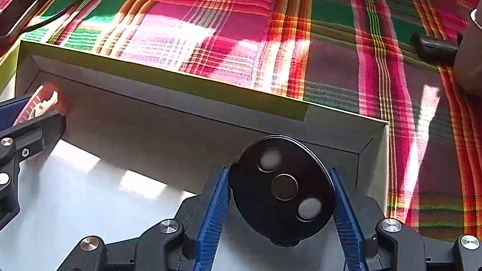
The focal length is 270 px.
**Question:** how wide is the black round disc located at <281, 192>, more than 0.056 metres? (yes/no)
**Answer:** No

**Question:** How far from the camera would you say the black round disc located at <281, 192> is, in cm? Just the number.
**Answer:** 10.3

